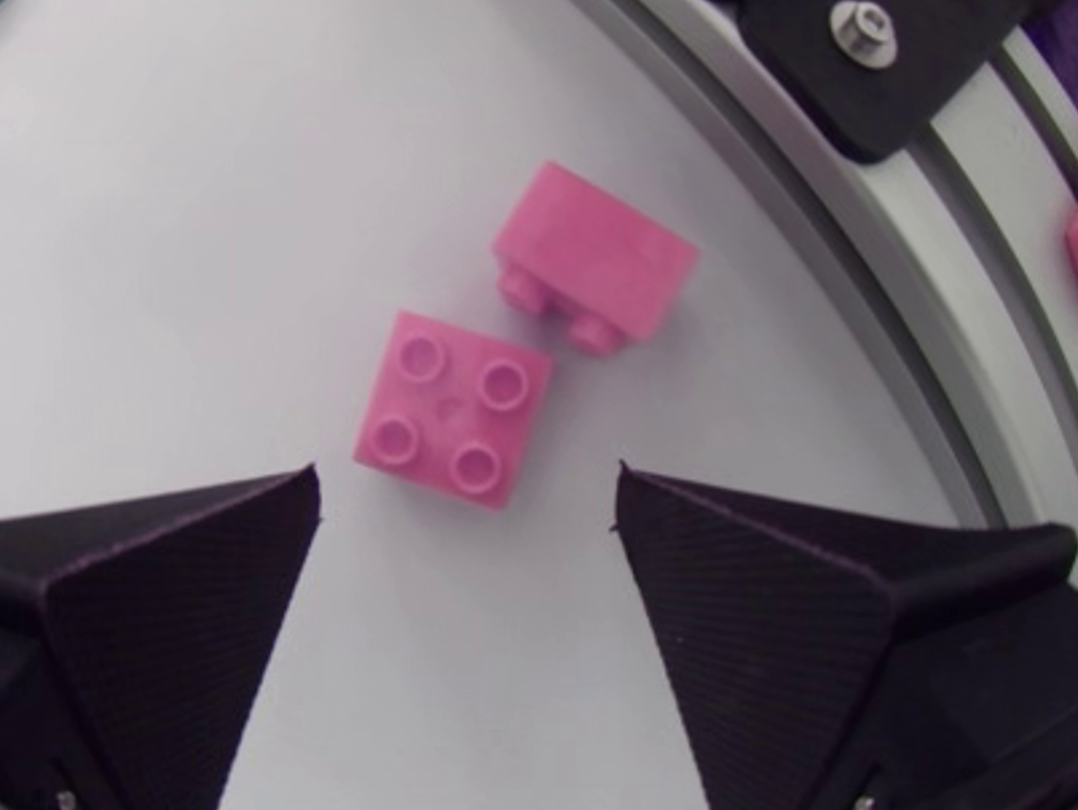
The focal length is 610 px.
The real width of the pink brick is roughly 1.2 inches.
